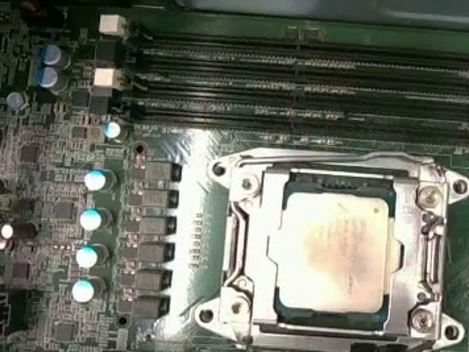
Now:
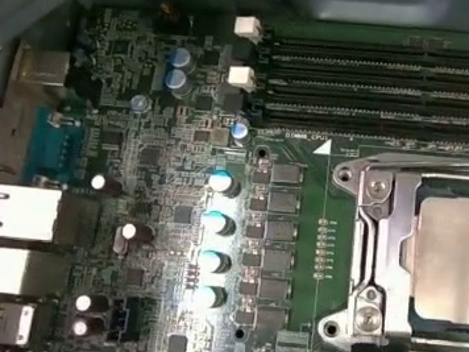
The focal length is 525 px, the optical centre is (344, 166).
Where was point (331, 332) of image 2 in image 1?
[206, 319]
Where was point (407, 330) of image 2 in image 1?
[273, 317]
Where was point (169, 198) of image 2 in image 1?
[50, 194]
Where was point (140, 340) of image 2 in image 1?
[29, 329]
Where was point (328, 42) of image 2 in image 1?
[202, 36]
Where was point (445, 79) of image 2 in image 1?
[318, 73]
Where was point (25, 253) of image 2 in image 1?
out of view
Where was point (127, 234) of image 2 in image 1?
[4, 234]
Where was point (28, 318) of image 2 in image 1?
out of view
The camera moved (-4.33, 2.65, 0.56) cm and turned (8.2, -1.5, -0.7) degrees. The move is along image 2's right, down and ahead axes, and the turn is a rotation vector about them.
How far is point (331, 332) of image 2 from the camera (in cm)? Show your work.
Same point in image 1: (206, 319)
Lens distortion: small
Corrected for the turn = (206, 319) rotated by (-8.2, 1.5, 0.7) degrees = (211, 402)
Parallax in x = 211 − 331 = -120 px
Pixels from centre = 211 − 344 = -133 px
Depth = (focal length × move right − pixels from centre × move ahead) ÷ parallax = (525 × (-4.33) − (-133) × 0.56) ÷ (-120) = (-2273.25 − (-74.48)) ÷ (-120) = -2198.77 ÷ (-120) = 18.3 cm
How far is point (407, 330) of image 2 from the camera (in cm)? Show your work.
Same point in image 1: (273, 317)
Lens distortion: small
Corrected for the turn = (273, 317) rotated by (-8.2, 1.5, 0.7) degrees = (281, 401)
Parallax in x = 281 − 407 = -126 px
Pixels from centre = 281 − 344 = -63 px
Depth = (focal length × move right − pixels from centre × move ahead) ÷ parallax = (525 × (-4.33) − (-63) × 0.56) ÷ (-126) = (-2273.25 − (-35.28)) ÷ (-126) = -2237.97 ÷ (-126) = 17.8 cm
